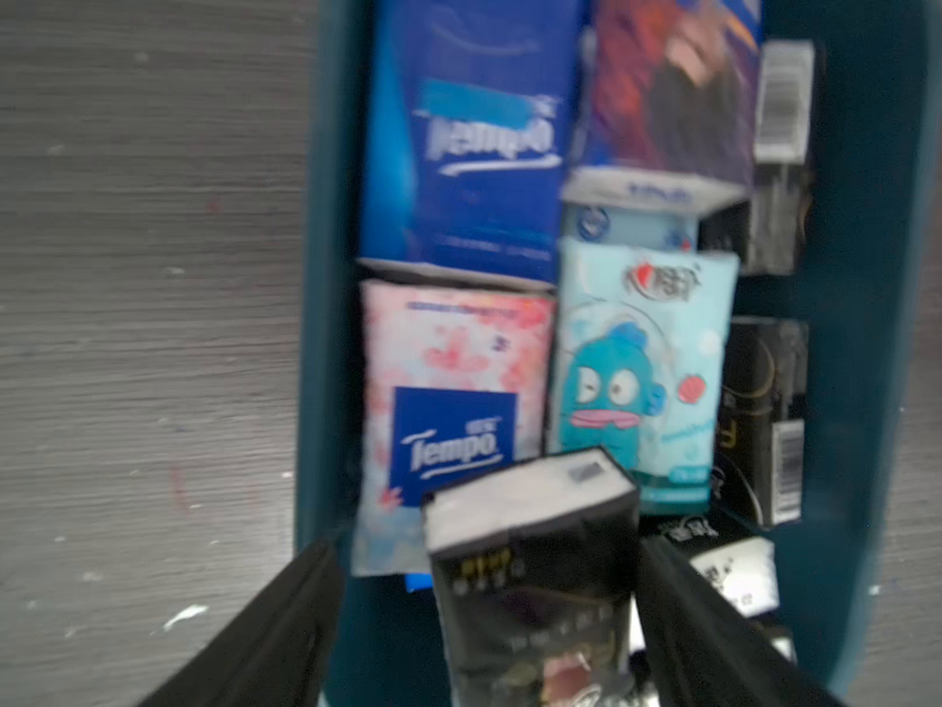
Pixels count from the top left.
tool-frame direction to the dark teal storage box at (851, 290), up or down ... Go up.
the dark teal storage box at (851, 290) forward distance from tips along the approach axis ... 46 millimeters.
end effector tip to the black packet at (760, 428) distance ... 96 millimeters.
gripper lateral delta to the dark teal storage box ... 108 millimeters to the right.
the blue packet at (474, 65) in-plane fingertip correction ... 1 millimeter to the left, 101 millimeters up.
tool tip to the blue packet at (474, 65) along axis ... 52 millimeters.
